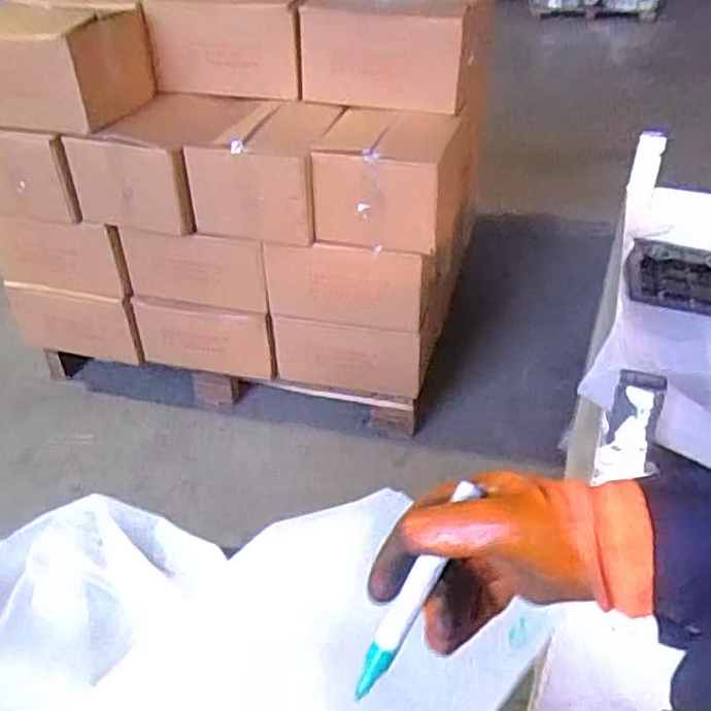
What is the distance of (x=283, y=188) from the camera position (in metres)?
1.489

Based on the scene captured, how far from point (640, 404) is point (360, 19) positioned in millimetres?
1264

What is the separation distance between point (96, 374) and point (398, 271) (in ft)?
3.281

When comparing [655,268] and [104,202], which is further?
[104,202]

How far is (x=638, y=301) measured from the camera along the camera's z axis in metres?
1.182

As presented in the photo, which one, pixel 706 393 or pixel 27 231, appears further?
pixel 27 231

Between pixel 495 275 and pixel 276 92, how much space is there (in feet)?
2.688

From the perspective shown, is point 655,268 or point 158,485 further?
point 158,485

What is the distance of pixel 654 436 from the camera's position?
0.738 m

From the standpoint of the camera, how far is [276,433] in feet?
5.877

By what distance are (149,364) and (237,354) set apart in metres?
0.303

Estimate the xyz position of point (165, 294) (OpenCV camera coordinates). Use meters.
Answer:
(-0.488, -0.158, 1.766)

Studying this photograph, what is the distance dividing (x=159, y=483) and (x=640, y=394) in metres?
1.279

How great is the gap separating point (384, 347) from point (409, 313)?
11.8 cm

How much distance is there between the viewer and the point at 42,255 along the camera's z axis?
6.052ft

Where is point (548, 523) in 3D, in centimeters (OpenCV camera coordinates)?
(9.8, 8.5, 34.8)

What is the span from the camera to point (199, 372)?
1.928 m

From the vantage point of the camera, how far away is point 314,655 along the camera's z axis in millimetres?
677

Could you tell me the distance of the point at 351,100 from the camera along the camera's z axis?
171.7 cm

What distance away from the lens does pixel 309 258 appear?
158.3 centimetres

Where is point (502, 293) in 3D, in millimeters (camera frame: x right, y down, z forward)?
(442, -188, 2069)

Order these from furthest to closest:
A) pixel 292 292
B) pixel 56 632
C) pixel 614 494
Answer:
1. pixel 292 292
2. pixel 56 632
3. pixel 614 494

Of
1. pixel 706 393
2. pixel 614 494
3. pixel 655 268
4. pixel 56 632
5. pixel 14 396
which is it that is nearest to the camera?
pixel 614 494
